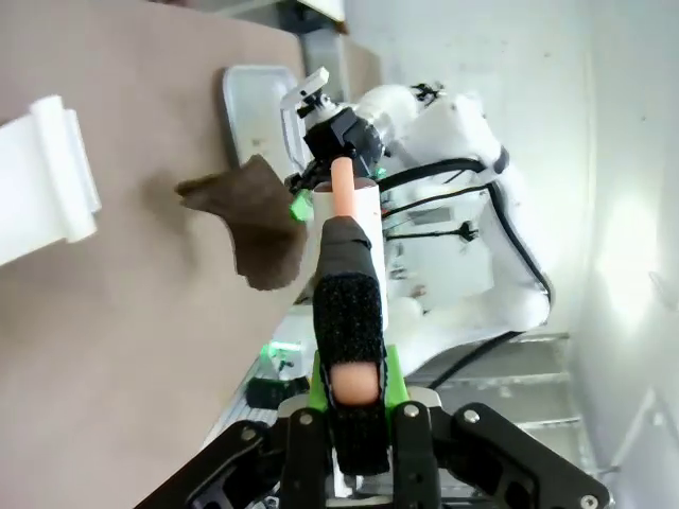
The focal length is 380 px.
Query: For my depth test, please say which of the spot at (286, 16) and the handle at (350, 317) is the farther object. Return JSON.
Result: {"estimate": "spot at (286, 16)"}
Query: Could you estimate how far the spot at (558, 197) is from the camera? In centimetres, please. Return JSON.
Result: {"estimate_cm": 354.6}
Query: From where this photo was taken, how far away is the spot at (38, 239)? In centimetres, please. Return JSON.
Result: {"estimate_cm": 22.9}
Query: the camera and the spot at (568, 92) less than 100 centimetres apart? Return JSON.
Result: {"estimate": false}
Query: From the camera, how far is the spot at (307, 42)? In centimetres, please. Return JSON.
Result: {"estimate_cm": 344.1}
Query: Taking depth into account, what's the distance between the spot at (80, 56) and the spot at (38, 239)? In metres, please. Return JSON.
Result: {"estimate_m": 0.214}
